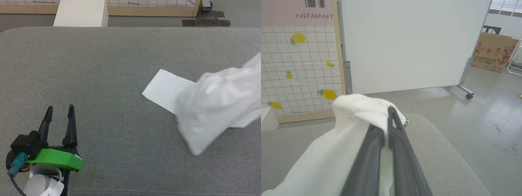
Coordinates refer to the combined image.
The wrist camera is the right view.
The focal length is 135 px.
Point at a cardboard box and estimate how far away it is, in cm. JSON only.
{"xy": [495, 51], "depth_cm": 192.4}
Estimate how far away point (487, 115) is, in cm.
117.2
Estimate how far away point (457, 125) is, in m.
1.053
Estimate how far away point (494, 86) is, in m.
1.626
